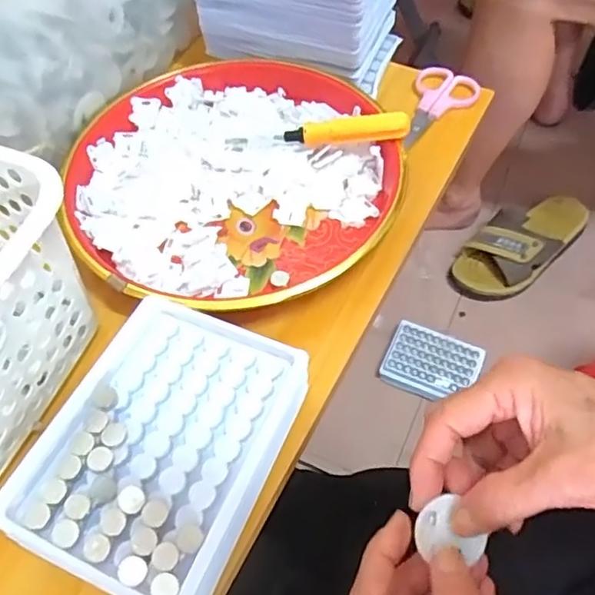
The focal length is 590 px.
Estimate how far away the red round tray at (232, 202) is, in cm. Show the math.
Edge pixels: (64, 180), (403, 180)
Physical span ~ 23.0 cm
Apparent span = 403 - 64 = 339 px
Distance = focal length * physical span / apparent span = 590 * 23.0 / 339 = 40.0 cm
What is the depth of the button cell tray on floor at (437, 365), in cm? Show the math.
Edge pixels: (388, 345), (477, 379)
Physical span ~ 14.1 cm
Apparent span = sqrt((477 - 388)**2 + (379 - 345)**2) = 95 px
Distance = focal length * physical span / apparent span = 590 * 14.1 / 95 = 87.6 cm
